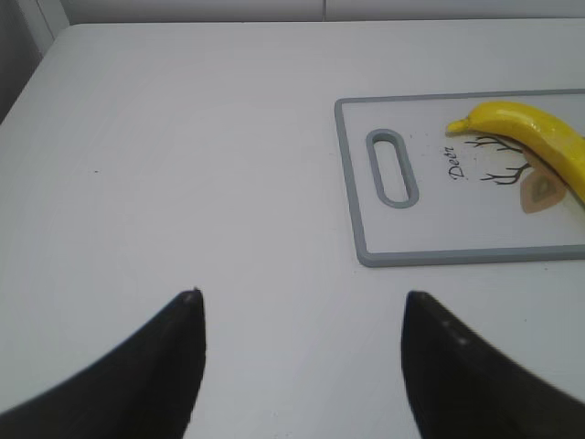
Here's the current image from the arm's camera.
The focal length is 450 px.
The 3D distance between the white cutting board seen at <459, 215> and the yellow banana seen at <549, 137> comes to 12 cm.
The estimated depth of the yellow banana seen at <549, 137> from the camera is 44 cm.
